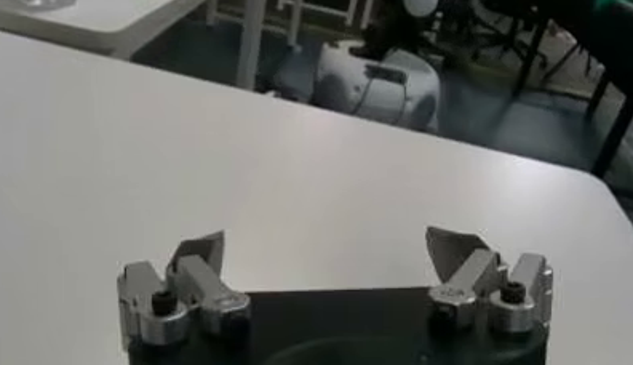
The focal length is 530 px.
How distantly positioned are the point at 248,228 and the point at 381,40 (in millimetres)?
2087

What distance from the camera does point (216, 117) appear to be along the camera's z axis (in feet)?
1.731

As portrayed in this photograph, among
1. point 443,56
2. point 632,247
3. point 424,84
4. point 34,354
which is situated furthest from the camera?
point 443,56

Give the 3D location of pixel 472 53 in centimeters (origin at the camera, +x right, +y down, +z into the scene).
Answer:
(108.5, -89.4, 360.7)

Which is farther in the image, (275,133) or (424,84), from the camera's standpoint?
(424,84)

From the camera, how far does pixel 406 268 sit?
0.390 m

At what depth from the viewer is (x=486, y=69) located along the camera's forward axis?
3.429 meters

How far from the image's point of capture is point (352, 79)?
7.173ft

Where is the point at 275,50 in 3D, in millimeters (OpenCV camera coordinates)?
(-224, -733, 2932)

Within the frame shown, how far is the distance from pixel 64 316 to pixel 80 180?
13.3 centimetres

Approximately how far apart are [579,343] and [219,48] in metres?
2.691

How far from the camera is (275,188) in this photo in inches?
17.52

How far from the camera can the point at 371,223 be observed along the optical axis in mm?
428

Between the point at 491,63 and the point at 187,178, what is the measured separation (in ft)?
11.355

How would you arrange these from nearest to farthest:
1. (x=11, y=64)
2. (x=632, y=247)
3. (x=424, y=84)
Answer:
(x=632, y=247) → (x=11, y=64) → (x=424, y=84)

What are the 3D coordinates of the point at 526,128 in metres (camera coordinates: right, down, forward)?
(1.106, -0.282, 2.727)

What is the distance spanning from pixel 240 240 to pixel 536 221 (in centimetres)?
27.1

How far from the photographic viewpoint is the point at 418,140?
1.865ft

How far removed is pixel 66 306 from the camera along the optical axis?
31.0cm

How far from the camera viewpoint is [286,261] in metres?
0.374

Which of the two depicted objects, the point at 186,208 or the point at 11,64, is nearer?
the point at 186,208

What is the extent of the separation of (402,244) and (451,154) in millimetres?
177

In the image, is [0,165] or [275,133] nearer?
[0,165]
